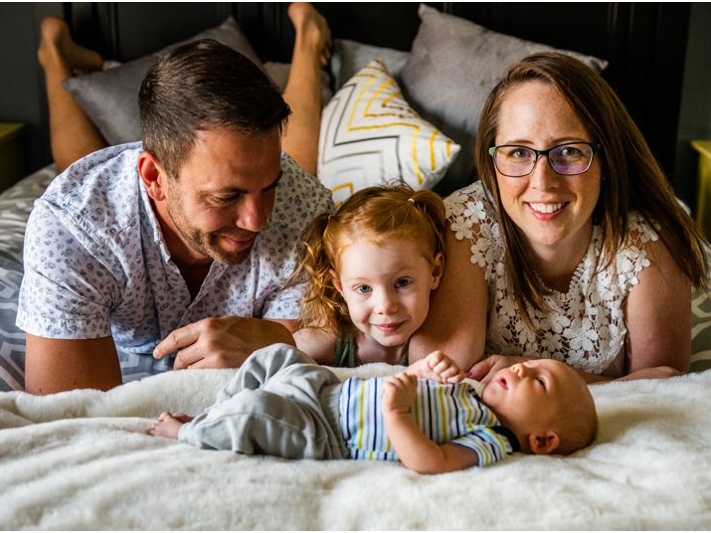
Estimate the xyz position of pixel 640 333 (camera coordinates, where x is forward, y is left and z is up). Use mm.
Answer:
(1565, -613, -144)

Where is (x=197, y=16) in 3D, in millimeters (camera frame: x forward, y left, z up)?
(2895, 620, 981)

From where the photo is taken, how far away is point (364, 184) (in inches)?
94.9

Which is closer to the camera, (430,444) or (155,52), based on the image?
(430,444)

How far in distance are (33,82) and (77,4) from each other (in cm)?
51

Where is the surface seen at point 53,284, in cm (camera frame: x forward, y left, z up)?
(150, 61, -4)

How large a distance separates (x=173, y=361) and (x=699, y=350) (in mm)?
1274

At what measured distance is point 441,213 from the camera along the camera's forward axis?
63.6 inches

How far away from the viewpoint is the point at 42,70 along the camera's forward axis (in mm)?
2945

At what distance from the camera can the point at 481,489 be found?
1.03m

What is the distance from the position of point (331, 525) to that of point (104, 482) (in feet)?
1.02

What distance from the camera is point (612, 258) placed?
1556mm

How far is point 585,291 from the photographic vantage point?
1607 millimetres

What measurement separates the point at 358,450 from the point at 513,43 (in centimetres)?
188

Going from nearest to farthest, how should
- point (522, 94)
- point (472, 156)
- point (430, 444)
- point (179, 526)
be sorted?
point (179, 526) < point (430, 444) < point (522, 94) < point (472, 156)

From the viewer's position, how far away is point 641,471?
1079mm

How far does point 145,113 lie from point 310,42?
49.5 inches

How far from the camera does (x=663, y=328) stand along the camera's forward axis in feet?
5.09

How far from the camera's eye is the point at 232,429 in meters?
1.12

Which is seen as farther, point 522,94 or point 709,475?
point 522,94

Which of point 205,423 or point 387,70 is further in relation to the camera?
point 387,70

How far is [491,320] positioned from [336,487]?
713 millimetres

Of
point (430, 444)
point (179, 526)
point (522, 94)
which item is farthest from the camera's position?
point (522, 94)
